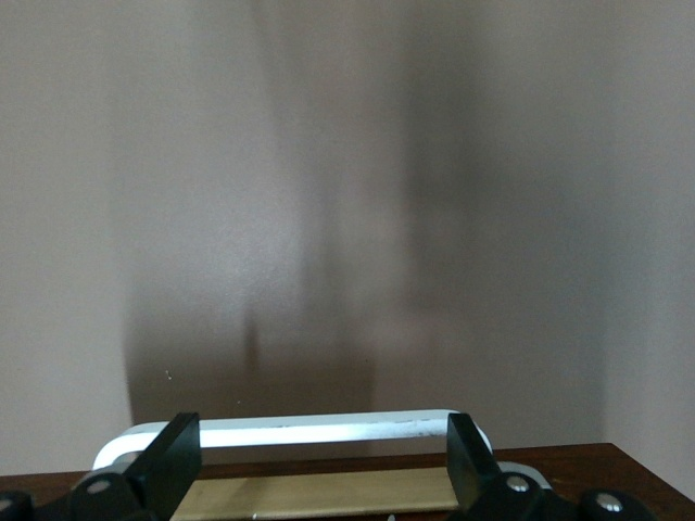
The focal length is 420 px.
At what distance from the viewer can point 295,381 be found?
0.314 m

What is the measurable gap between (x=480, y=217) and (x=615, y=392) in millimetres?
171

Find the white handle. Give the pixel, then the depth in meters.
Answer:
(293, 430), 0.174 meters

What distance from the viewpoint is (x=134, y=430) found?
0.586ft

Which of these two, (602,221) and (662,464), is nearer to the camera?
(602,221)

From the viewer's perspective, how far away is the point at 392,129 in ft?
0.968

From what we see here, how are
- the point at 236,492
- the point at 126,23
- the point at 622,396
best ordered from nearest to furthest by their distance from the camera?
the point at 236,492
the point at 126,23
the point at 622,396

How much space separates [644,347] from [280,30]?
0.352 m

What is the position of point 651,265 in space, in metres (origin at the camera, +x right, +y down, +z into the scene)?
(0.222, 0.000, 0.309)

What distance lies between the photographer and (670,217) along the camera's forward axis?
1.002ft

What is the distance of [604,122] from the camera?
29.7 centimetres

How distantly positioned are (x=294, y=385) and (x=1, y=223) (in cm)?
24.0

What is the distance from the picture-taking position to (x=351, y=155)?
11.68 inches

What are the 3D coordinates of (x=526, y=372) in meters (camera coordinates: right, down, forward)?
(0.132, 0.081, 0.316)

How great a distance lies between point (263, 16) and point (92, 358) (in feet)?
0.897

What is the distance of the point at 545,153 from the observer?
0.980ft

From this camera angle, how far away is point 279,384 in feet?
1.030

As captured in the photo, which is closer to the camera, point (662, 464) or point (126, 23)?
point (126, 23)
